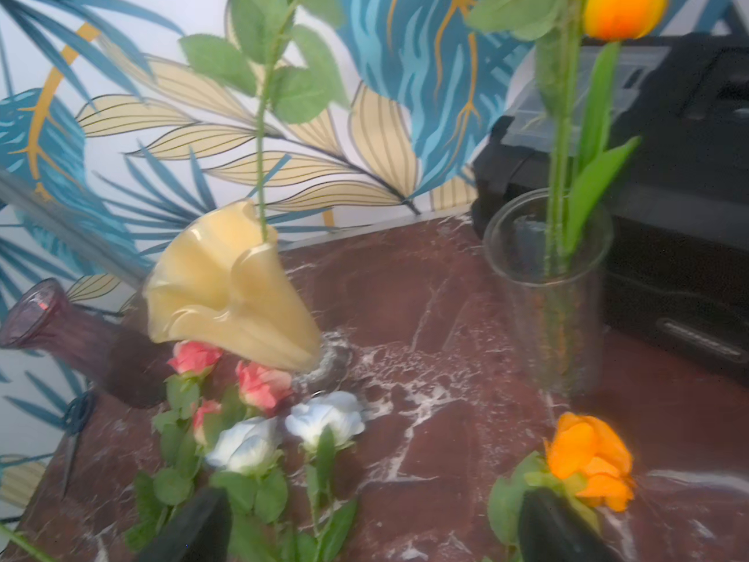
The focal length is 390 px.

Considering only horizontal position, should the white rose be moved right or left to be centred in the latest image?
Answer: Right
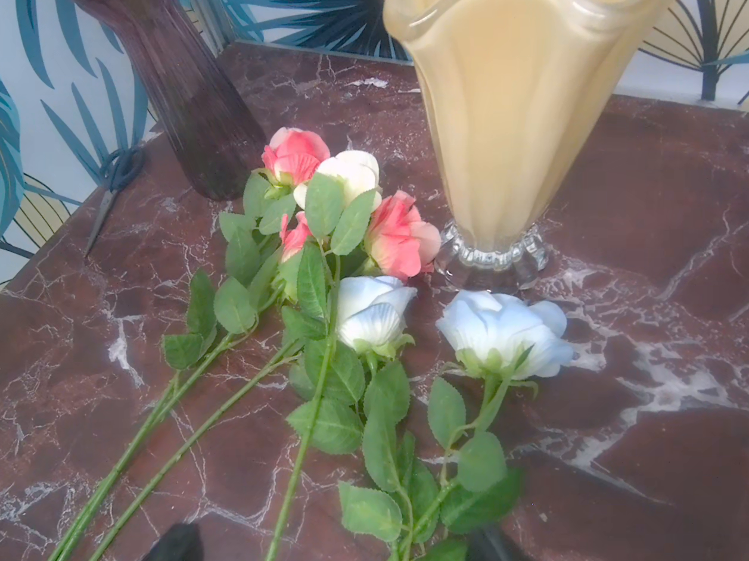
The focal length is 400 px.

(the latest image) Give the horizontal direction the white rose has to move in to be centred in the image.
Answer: Left
